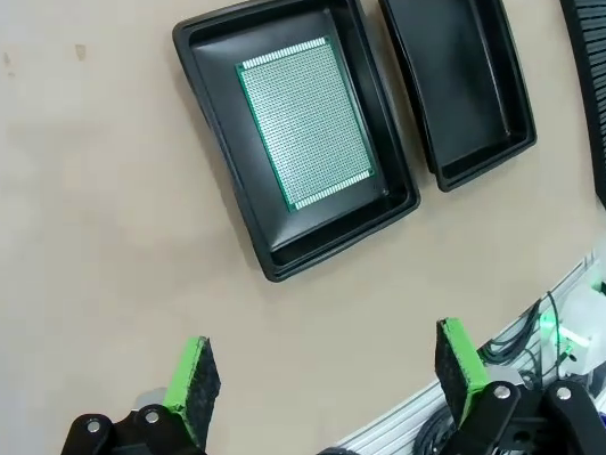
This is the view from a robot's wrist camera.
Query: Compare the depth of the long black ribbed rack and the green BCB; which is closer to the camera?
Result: The nearer one is the green BCB.
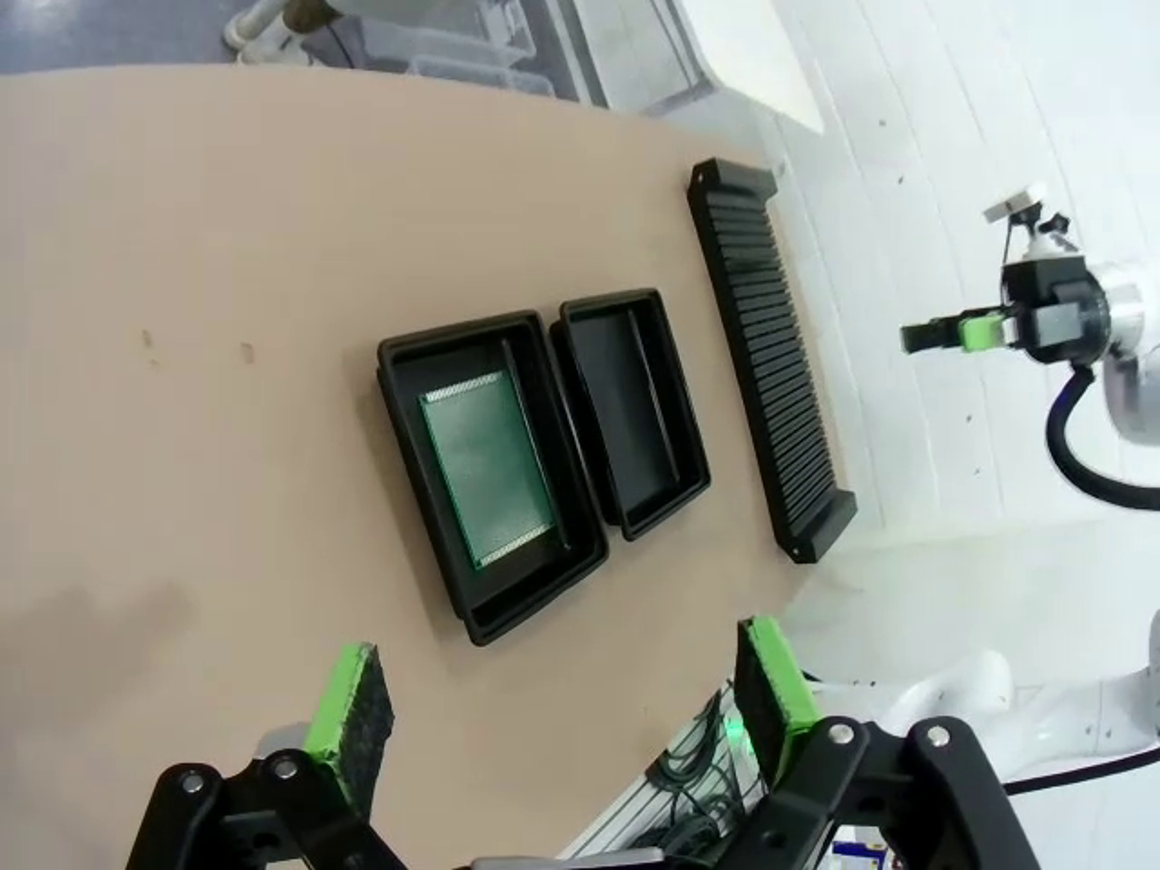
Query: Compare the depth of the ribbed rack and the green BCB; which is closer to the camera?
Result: The nearer one is the green BCB.
